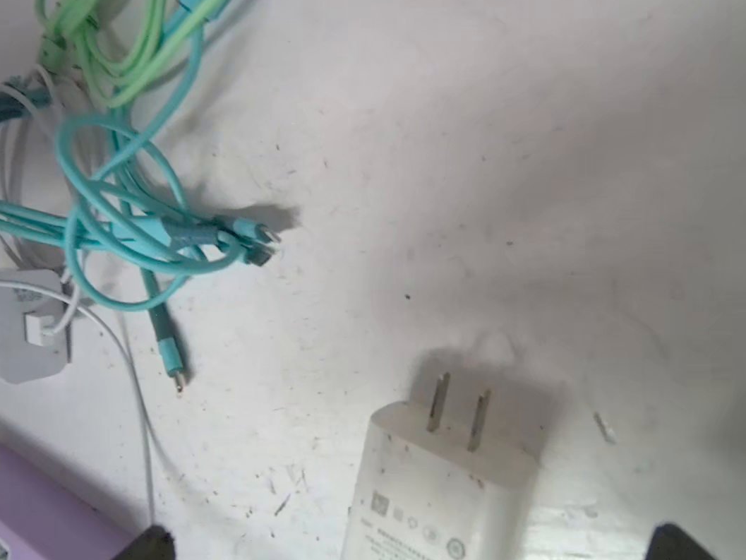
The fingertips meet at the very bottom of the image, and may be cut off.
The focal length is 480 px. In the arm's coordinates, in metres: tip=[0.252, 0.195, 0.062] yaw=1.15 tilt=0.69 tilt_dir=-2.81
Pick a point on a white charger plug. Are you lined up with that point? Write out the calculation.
White charger plug: at (442, 521)
Where the gripper would land if it went straight down: (464, 492)
Offset right in the picture ≈ -0.005 m
Offset up in the picture ≈ -0.008 m
Picture right, in the arm's axes = (cos(yaw), sin(yaw)) = (cos(1.15), sin(1.15)) = (0.408, 0.913)
Picture up, in the arm's axes = (-sin(yaw), cos(yaw)) = (-0.913, 0.408)
Move = offset right × picture right + offset up × picture up = -0.005 × (0.408, 0.913) + (-0.008) × (-0.913, 0.408) = (0.005, -0.008) m
New position = tip + move = (0.252, 0.195) + (0.005, -0.008) = (0.257, 0.187) m
Length of the move = √(0.005² + (-0.008)²) = 0.009 m
Lined up (within 0.02 m)? 0.009 < 0.02, so yes
